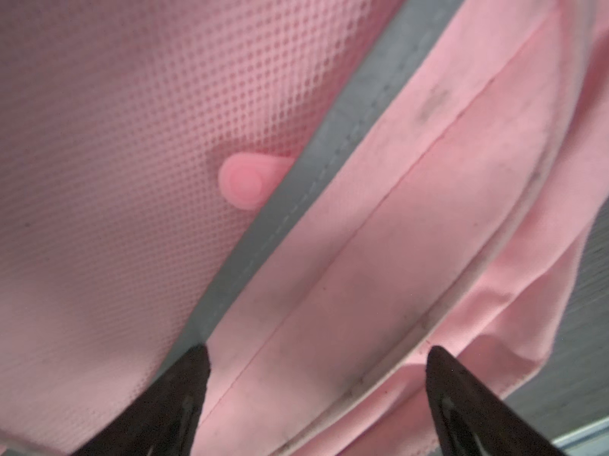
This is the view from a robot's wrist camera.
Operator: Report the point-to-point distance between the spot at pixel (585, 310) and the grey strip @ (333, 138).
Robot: 24.6 cm.
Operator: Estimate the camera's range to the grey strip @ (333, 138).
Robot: 5.9 cm.
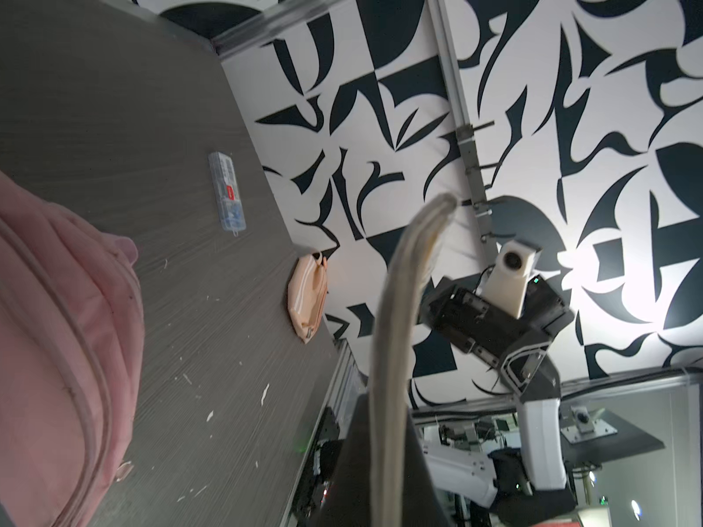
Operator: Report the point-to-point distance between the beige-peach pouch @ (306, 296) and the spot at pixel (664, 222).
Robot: 81.4 cm.
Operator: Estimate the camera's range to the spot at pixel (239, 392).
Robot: 45.5 cm.
